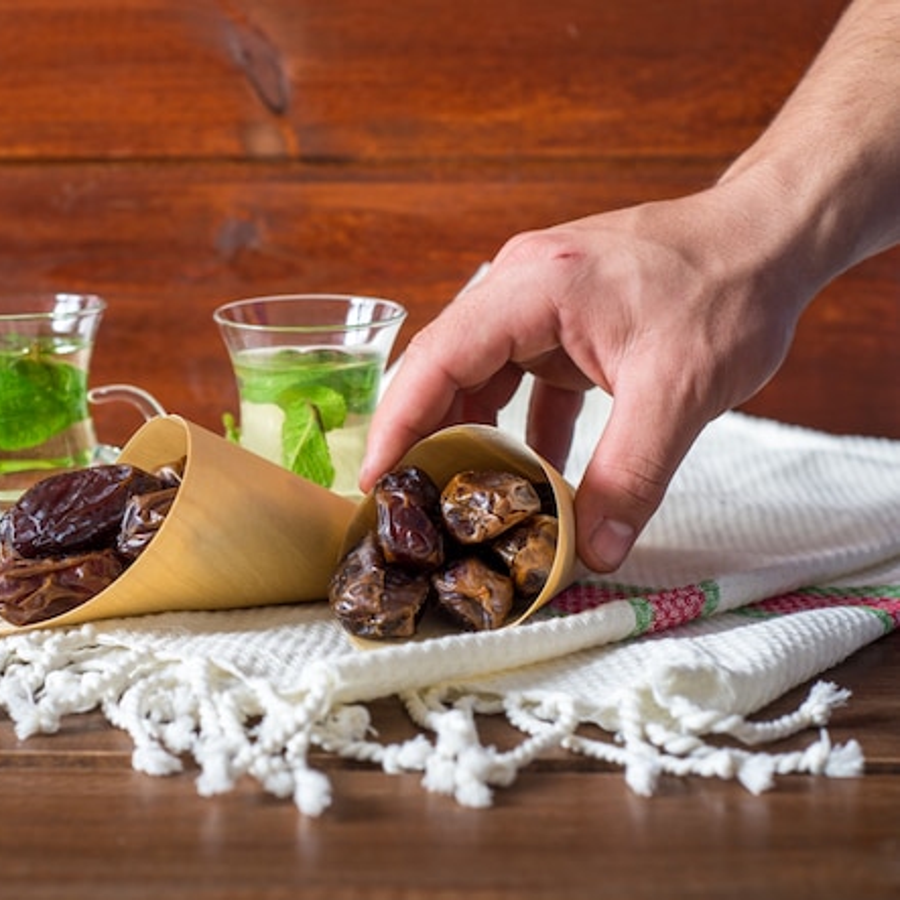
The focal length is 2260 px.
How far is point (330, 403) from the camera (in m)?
0.77
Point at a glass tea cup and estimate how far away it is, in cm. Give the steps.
Location: (25, 391)
Opposite edges: (11, 504), (33, 295)
Apparent size = sqrt((33 - 11)**2 + (504 - 295)**2) = 210 px
True size ~ 7.6 cm
Distance = focal length * true size / apparent size = 2260 * 7.6 / 210 = 81.8 cm
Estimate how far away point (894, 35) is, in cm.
80.4
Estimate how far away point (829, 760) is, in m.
0.60
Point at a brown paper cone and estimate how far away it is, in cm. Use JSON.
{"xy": [220, 535], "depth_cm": 70.0}
